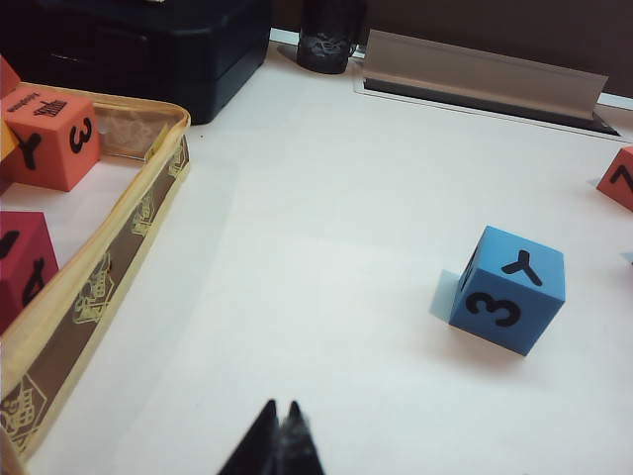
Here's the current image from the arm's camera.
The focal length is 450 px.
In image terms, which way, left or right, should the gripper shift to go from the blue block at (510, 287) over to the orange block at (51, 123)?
left

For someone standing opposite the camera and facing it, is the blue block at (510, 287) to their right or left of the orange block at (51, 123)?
left

